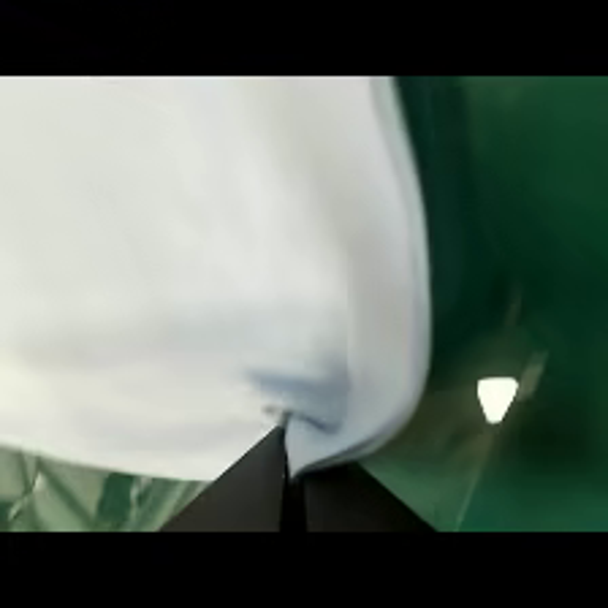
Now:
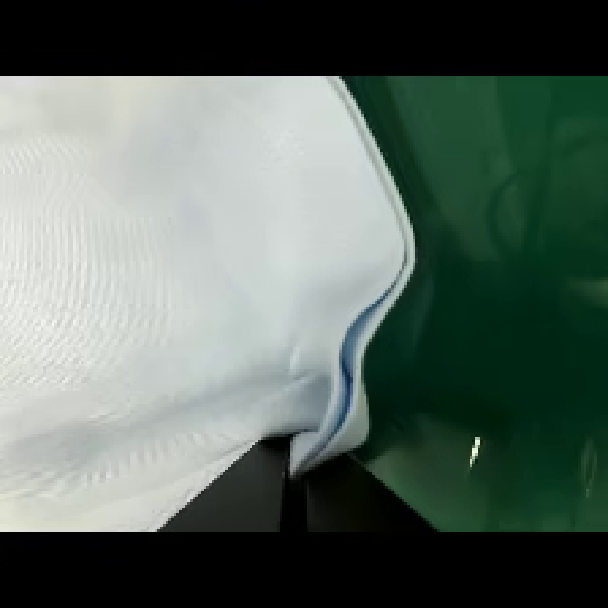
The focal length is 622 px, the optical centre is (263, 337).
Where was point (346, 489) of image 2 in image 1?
on the gripper
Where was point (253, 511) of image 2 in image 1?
on the gripper
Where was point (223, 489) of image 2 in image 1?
on the gripper
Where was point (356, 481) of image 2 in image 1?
on the gripper
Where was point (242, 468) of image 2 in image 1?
on the gripper
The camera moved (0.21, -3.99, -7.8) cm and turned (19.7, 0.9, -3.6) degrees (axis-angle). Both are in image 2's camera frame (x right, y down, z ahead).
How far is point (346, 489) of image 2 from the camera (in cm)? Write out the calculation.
Same point in image 1: it moves with the camera, so can't triangulate
Estimated depth ~ 12.3 cm
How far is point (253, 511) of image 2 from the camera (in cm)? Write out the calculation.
Same point in image 1: it moves with the camera, so can't triangulate
Estimated depth ~ 11.5 cm
